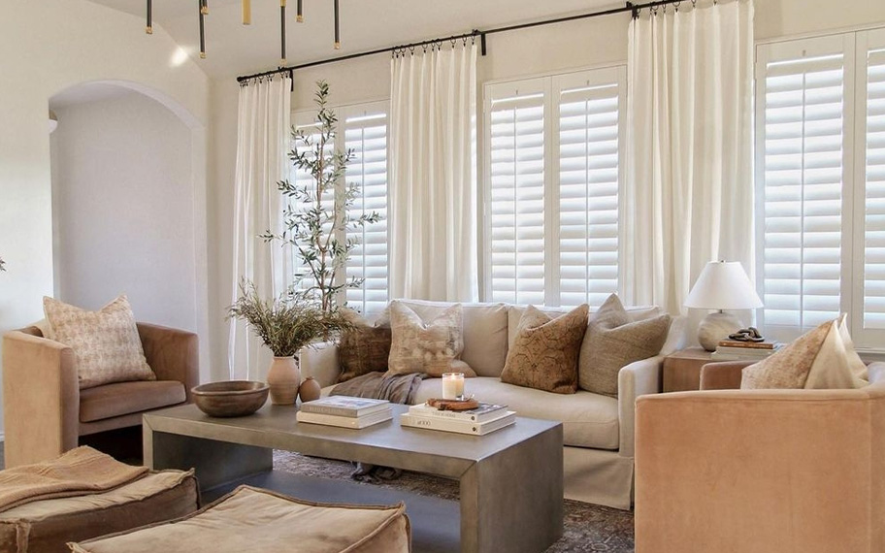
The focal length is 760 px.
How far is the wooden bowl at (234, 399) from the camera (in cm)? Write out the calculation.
Edges: (192, 397), (268, 397)
True size ≈ 31.4 cm
Size in pixels = 268 − 192 = 76 px
Distance = focal length × true size ÷ size in pixels = 760 × 31.4 ÷ 76 = 314.0 cm
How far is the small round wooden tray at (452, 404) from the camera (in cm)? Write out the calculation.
Edges: (427, 405), (480, 405)
True size ≈ 20.0 cm
Size in pixels = 480 − 427 = 53 px
Distance = focal length × true size ÷ size in pixels = 760 × 20.0 ÷ 53 = 286.8 cm
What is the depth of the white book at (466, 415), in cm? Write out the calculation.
Edges: (405, 413), (504, 412)
True size ≈ 37.4 cm
Size in pixels = √((504 − 405)² + (413 − 412)²) = 99 px
Distance = focal length × true size ÷ size in pixels = 760 × 37.4 ÷ 99 = 287.1 cm
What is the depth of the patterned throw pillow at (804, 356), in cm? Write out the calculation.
Edges: (740, 387), (853, 343)
True size ≈ 36.3 cm
Size in pixels = √((853 − 740)² + (387 − 343)²) = 121 px
Distance = focal length × true size ÷ size in pixels = 760 × 36.3 ÷ 121 = 228.0 cm
